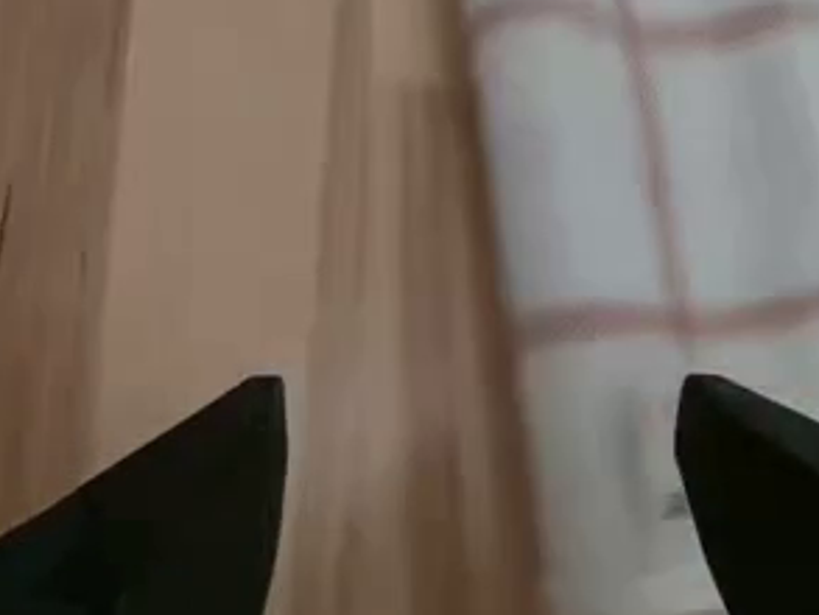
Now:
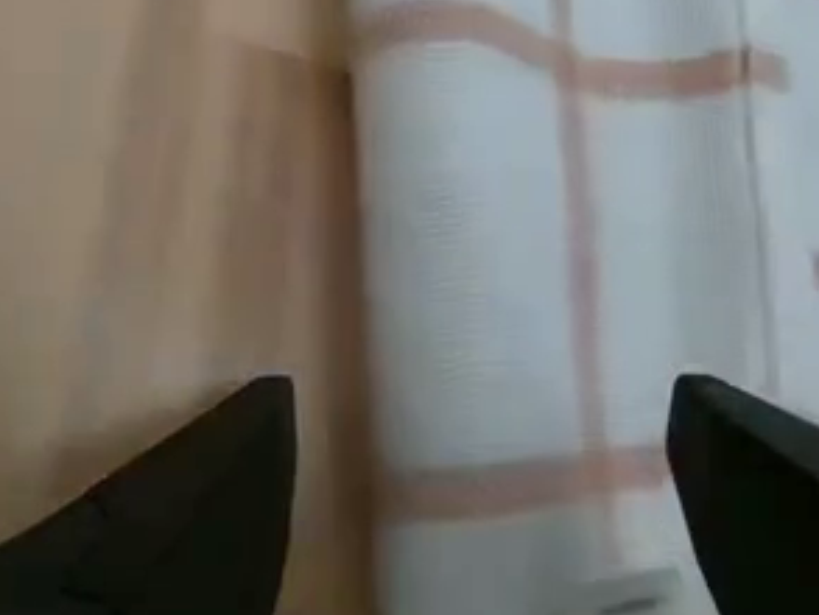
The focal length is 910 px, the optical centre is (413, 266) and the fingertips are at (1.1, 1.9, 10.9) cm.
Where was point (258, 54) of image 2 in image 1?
[410, 90]
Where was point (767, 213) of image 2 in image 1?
[811, 131]
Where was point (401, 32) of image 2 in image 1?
[496, 21]
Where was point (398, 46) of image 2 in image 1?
[495, 31]
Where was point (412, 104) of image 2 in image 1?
[508, 73]
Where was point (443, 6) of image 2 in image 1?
out of view
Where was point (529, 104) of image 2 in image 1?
[601, 64]
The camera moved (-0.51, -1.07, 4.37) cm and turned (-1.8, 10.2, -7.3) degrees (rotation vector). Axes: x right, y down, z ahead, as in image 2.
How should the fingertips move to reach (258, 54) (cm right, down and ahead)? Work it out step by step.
Match in image 1: (410, 90)
Lens distortion: small, but the shift is too small to rely on once the turn is undone
Depth by eye ≈ 12.0 cm
Right of the camera = (x - centre x) × depth / focal length = (258 - 413) × 12.0 / 910 = -2.0 cm
Down from the camera = (y - centre y) × depth / focal length = (54 - 266) × 12.0 / 910 = -2.8 cm
Offset = (right, down, depth) - fingertips = (-2.0, -2.8, 12.0) - (1.1, 1.9, 10.9) = (-3.1, -4.7, 1.1) cm
Between the fingers? no
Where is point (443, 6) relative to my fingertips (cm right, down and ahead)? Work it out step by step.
Match in image 1: out of view, so can't triangulate
Depth by eye ≈ 12.3 cm
Right of the camera = (x - centre x) × depth / focal length = (443 - 413) × 12.3 / 910 = 0.4 cm
Down from the camera = (y - centre y) × depth / focal length = (6 - 266) × 12.3 / 910 = -3.5 cm
Offset = (right, down, depth) - fingertips = (0.4, -3.5, 12.3) - (1.1, 1.9, 10.9) = (-0.7, -5.4, 1.4) cm
Between the fingers? no
